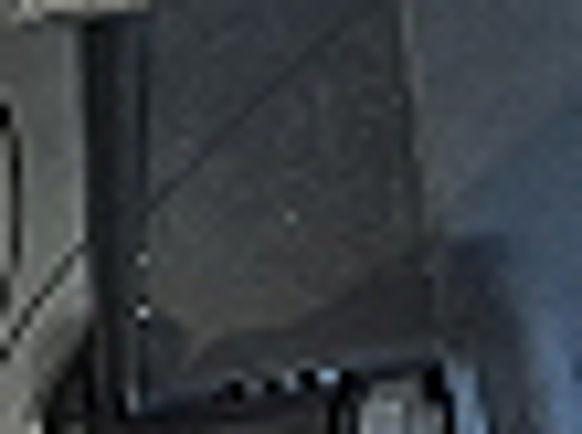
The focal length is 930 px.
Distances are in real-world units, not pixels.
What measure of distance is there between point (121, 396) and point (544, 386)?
216 millimetres

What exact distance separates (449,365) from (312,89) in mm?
170

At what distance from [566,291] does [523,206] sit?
0.147 ft

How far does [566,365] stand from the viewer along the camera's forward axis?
1.330 feet

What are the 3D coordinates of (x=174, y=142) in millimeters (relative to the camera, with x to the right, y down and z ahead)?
(-66, -42, 530)

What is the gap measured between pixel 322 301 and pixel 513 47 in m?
0.156

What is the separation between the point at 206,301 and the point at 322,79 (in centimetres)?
13.5

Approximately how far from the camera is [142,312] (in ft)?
1.662

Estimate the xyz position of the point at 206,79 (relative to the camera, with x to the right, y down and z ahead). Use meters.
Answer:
(-0.049, -0.079, 0.535)

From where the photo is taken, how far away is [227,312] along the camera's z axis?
48.8 centimetres

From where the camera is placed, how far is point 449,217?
1.464 feet

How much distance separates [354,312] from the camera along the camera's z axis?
18.02 inches

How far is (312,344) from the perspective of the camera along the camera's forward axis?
1.517 feet

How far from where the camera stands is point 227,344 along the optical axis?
18.99 inches

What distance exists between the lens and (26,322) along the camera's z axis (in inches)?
20.07

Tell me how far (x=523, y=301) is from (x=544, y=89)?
102 mm

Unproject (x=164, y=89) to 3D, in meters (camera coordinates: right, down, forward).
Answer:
(-0.074, -0.075, 0.546)

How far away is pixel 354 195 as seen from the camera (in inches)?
18.68
